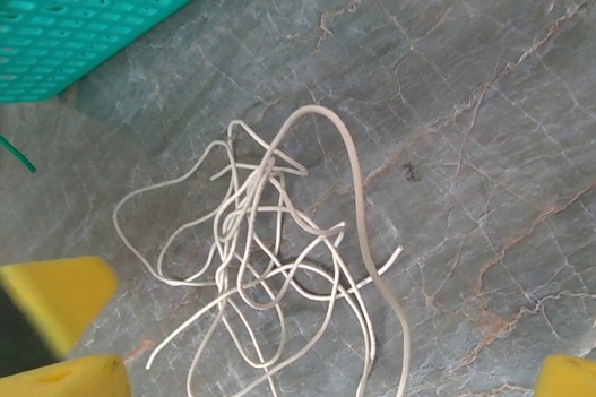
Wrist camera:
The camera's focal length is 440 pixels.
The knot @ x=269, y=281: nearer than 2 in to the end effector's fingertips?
No
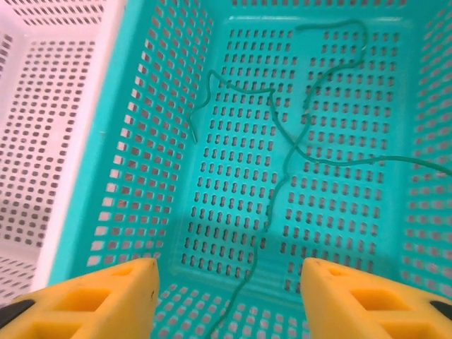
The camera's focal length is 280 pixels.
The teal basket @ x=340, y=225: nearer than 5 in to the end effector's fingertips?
No
